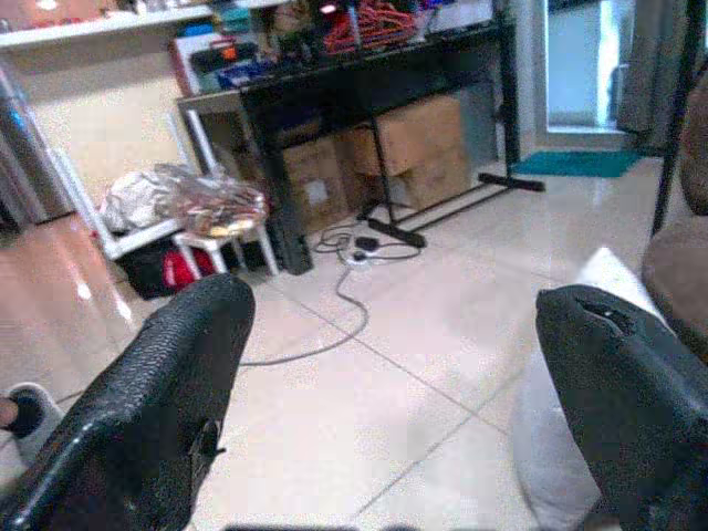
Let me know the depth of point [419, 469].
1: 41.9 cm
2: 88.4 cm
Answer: 2
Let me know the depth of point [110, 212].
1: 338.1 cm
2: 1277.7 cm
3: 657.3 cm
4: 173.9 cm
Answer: 4
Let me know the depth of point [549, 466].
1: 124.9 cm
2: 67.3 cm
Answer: 2
